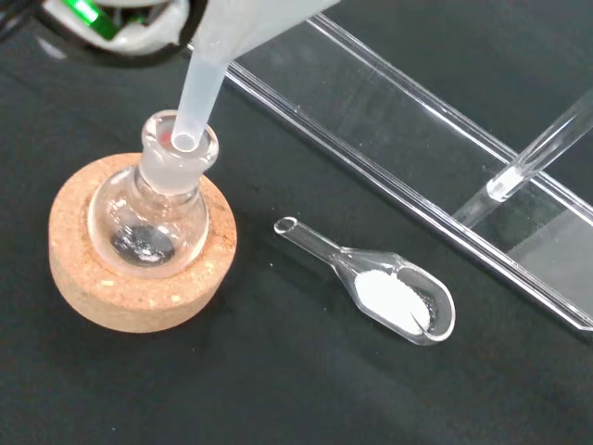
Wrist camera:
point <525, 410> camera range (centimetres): 31
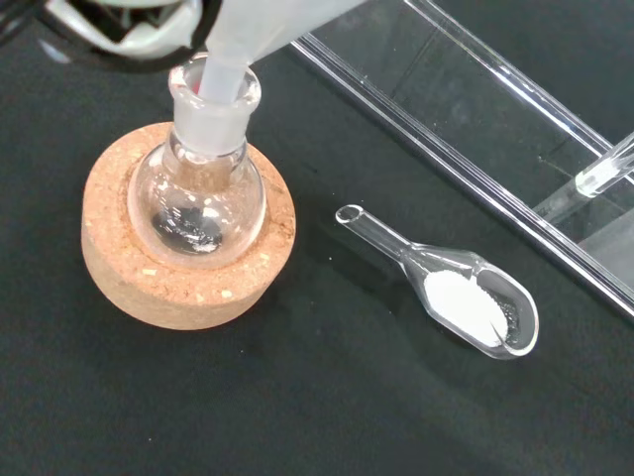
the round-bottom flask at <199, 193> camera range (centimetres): 21
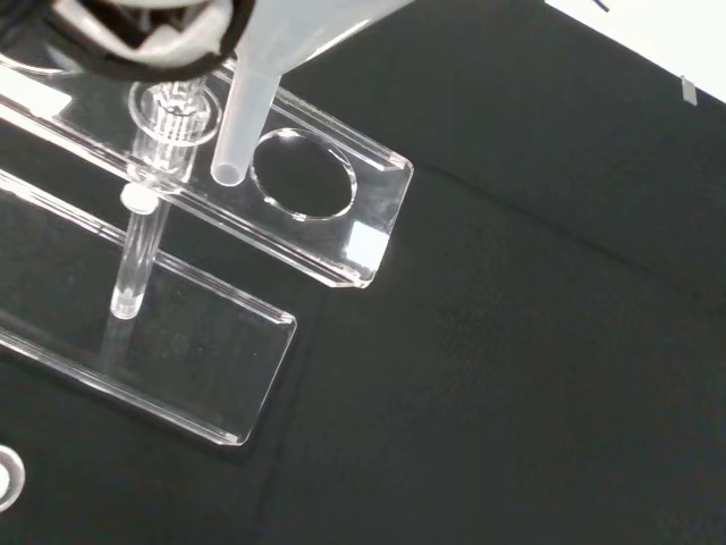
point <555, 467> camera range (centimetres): 51
